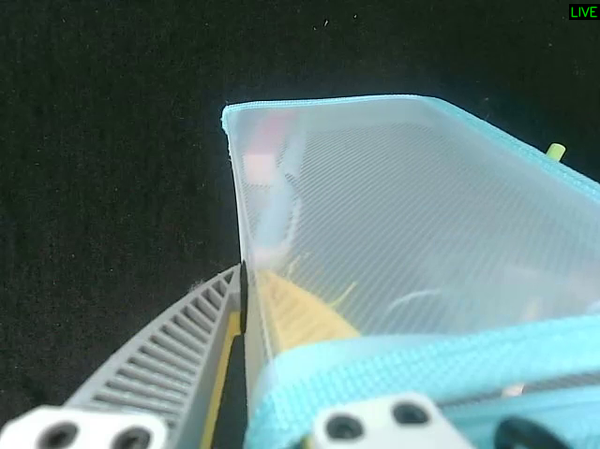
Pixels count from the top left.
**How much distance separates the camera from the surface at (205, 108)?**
Around 9.1 inches

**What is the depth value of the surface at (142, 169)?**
Around 9.2 inches

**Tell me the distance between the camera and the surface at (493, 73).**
Around 9.4 inches

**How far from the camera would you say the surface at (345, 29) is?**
Around 9.1 inches

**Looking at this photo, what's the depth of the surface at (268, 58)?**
Around 9.0 inches

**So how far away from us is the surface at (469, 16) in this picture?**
Around 9.2 inches

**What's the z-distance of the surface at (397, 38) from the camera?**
Around 9.2 inches

